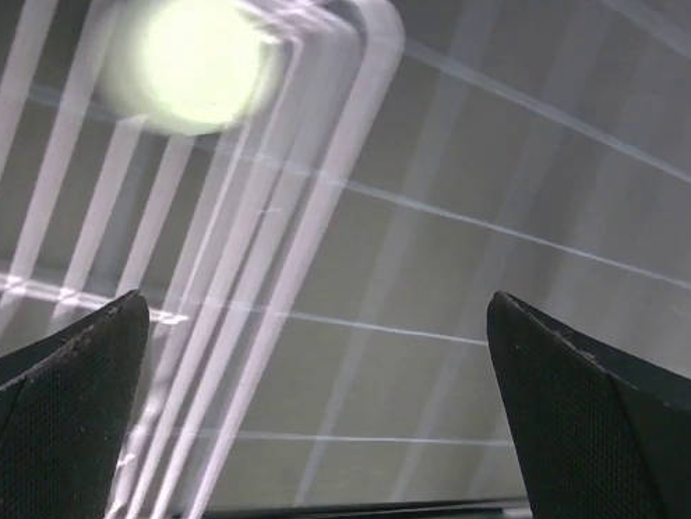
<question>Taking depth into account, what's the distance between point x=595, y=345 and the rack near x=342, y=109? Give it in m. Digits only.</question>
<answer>0.311</answer>
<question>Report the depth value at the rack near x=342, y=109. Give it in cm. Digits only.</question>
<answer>38.9</answer>
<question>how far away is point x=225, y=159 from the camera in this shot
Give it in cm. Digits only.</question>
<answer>36.3</answer>
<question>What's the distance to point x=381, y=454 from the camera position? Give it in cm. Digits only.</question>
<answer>52.2</answer>
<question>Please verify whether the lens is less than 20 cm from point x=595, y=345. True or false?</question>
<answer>true</answer>
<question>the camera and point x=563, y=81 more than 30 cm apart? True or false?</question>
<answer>true</answer>
